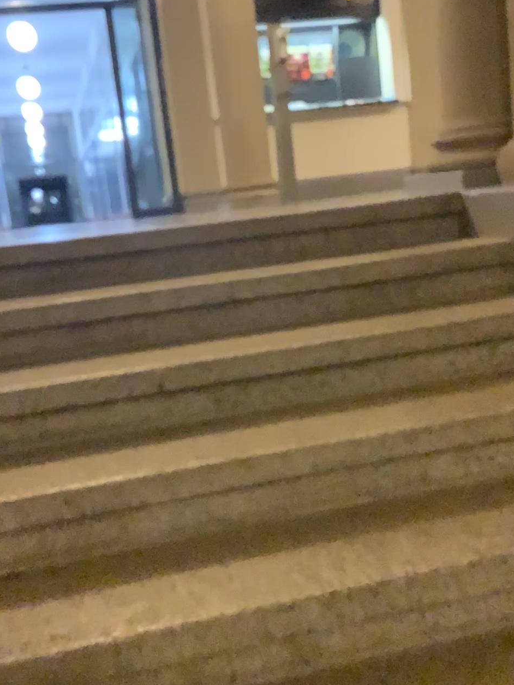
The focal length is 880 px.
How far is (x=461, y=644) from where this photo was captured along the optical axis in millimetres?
1551

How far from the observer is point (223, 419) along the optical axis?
207cm

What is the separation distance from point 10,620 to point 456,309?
136cm

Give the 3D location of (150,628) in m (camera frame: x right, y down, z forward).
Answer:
(-0.18, 0.47, 1.45)

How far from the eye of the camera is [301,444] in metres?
1.83

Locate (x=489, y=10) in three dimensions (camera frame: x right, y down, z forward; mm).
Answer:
(840, -1197, 3173)

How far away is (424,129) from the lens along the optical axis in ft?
11.0

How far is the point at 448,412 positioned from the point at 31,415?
3.11ft

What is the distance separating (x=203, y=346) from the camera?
7.32 feet

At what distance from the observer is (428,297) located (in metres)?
2.50

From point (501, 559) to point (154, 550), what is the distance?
67 cm

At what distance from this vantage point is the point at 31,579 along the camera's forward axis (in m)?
1.67

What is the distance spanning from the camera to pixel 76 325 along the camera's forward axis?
2368 mm

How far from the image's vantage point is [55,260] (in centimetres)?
262

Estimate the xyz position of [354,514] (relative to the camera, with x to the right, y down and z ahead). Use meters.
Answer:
(0.20, 0.36, 1.82)

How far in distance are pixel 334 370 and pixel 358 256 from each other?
1.85 ft

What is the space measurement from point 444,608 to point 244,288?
1.18 meters
